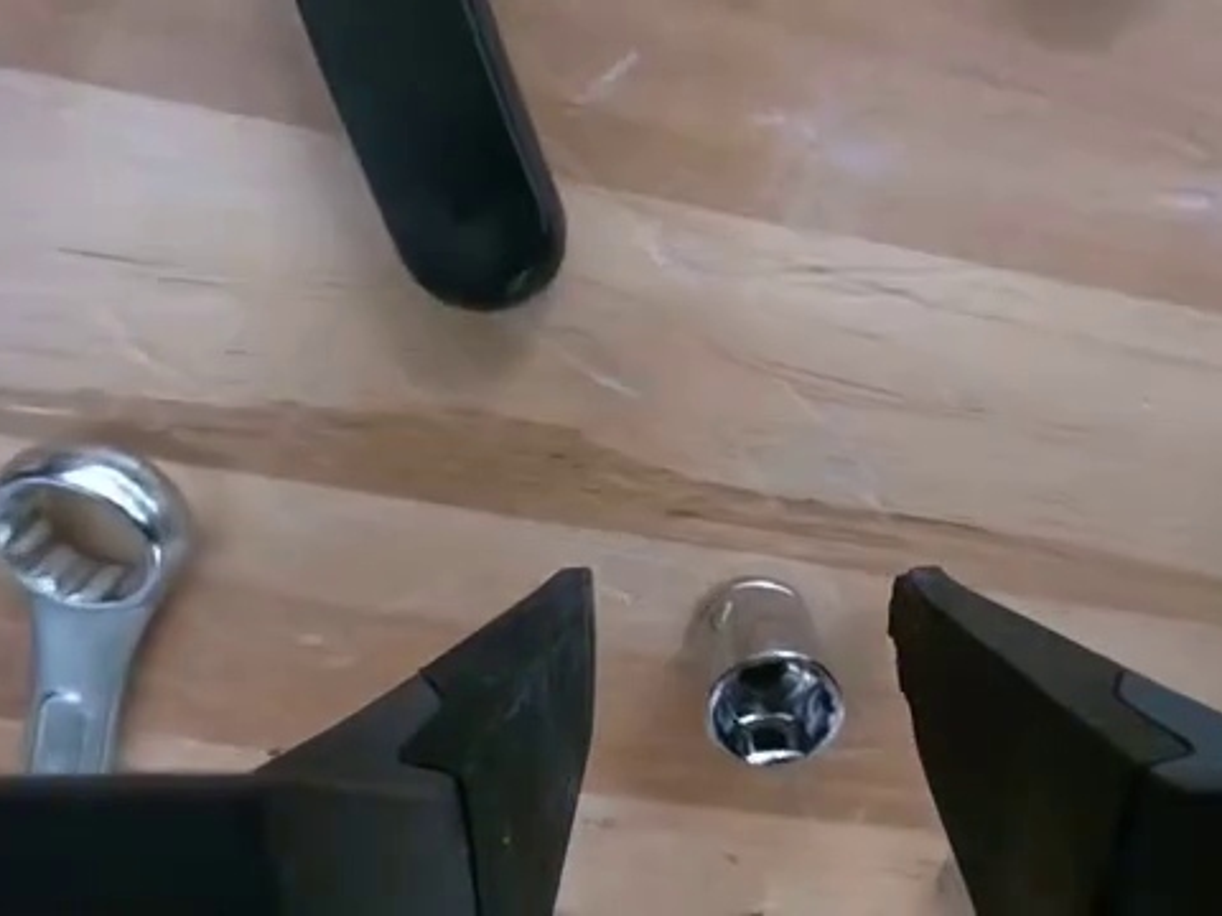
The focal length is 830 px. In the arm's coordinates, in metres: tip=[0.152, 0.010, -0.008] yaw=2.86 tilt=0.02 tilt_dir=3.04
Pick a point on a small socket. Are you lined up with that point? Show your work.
Small socket: at (765, 693)
Where the gripper would land: (749, 572)
Gap right in the image ≈ 0.001 m
Gap up in the image ≈ -0.009 m
Image right, in the arm's axes = (cos(yaw), sin(yaw)) = (cos(2.86), sin(2.86)) = (-0.961, 0.278)
Image up, in the arm's axes = (-sin(yaw), cos(yaw)) = (-0.278, -0.961)
Move = gap right · image right + gap up · image up = 0.001 · (-0.961, 0.278) + (-0.009) · (-0.278, -0.961) = (0.002, 0.009) m
Target = tip + move = (0.152, 0.010) + (0.002, 0.009) = (0.154, 0.019) m
Length of the move = √(0.002² + 0.009²) = 0.009 m
Lined up (within 0.02 m)? 0.009 < 0.02, so yes
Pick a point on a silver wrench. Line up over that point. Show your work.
Silver wrench: at (80, 573)
Where the gripper would land: (749, 572)
Gap right in the image ≈ -0.089 m
Gap up in the image ≈ 0.003 m
Image right, in the arm's axes = (cos(yaw), sin(yaw)) = (cos(2.86), sin(2.86)) = (-0.961, 0.278)
Image up, in the arm's axes = (-sin(yaw), cos(yaw)) = (-0.278, -0.961)
Move = gap right · image right + gap up · image up = -0.089 · (-0.961, 0.278) + 0.003 · (-0.278, -0.961) = (0.085, -0.028) m
Target = tip + move = (0.152, 0.010) + (0.085, -0.028) = (0.237, -0.018) m
Length of the move = √(0.085² + (-0.028)²) = 0.089 m
Lined up already (within 0.02 m)? 0.089 ≥ 0.02, so no
